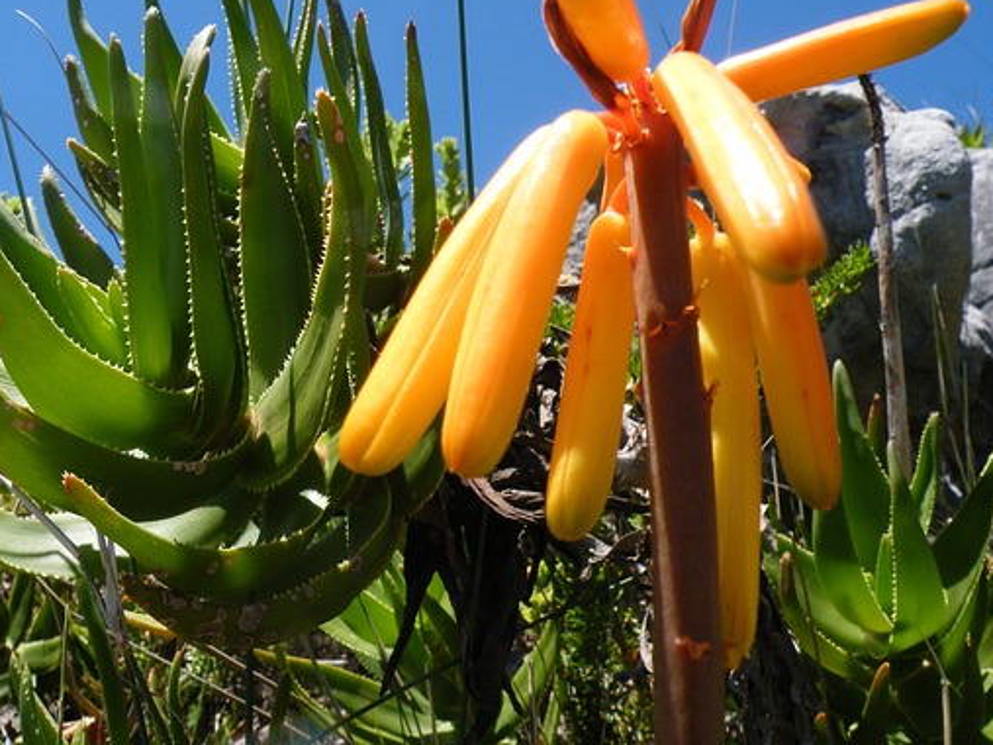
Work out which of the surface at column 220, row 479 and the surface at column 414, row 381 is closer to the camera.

the surface at column 414, row 381

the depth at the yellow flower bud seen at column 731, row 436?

161 millimeters

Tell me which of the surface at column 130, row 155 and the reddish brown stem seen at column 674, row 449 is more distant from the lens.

the surface at column 130, row 155

